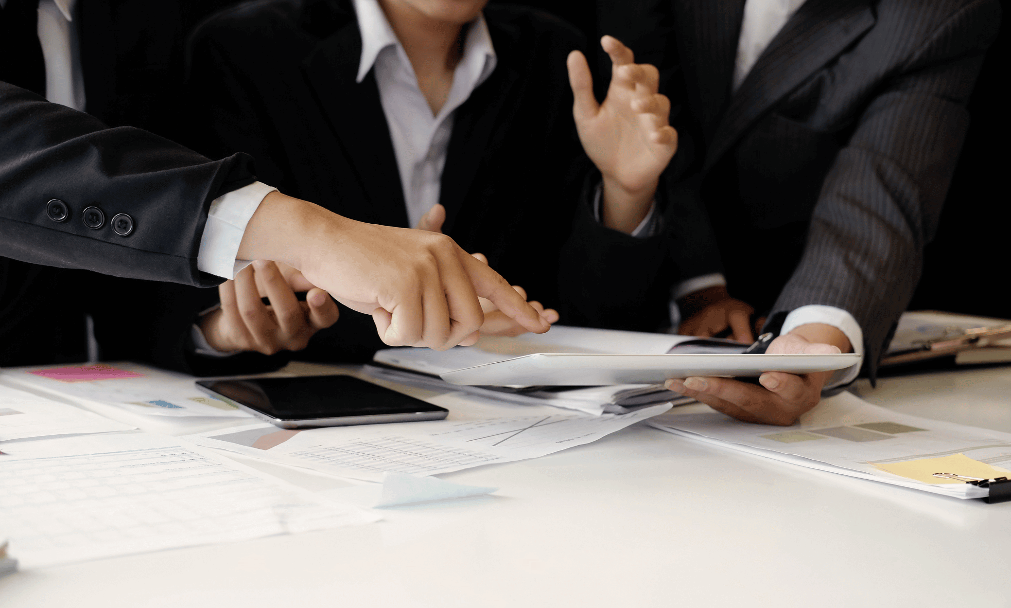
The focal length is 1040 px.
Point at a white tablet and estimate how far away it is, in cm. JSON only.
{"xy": [634, 368], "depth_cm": 58.9}
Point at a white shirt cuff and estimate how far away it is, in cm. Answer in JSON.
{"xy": [229, 230], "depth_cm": 60.2}
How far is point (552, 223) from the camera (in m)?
1.129
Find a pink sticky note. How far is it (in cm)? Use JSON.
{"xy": [86, 373], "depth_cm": 78.6}
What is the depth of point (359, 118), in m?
0.987
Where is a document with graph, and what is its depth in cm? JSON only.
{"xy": [425, 439], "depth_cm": 61.8}
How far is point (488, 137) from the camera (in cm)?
104.3
